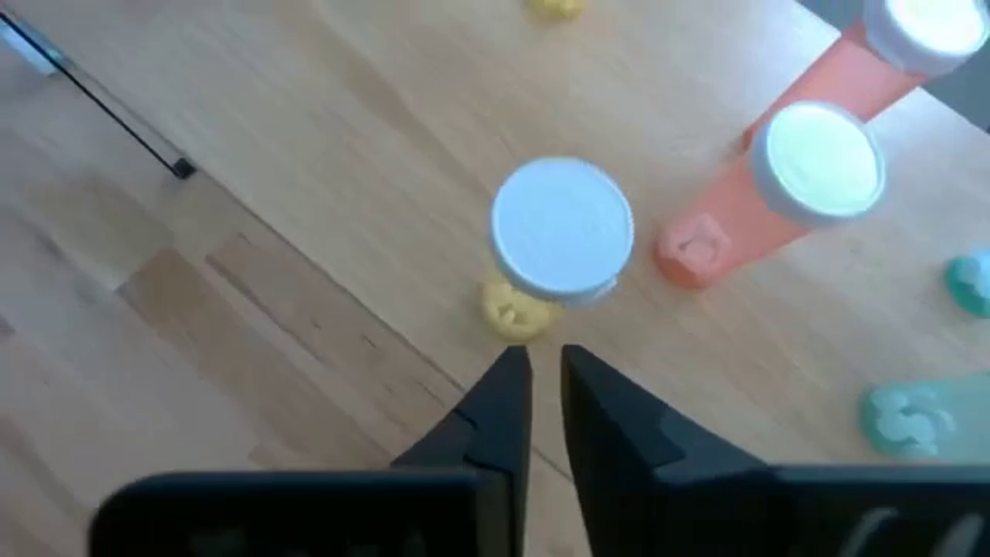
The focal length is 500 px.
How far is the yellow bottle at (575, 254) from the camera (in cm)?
8.8
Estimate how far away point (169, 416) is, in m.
0.26
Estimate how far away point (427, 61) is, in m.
0.17
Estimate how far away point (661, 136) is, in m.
0.18
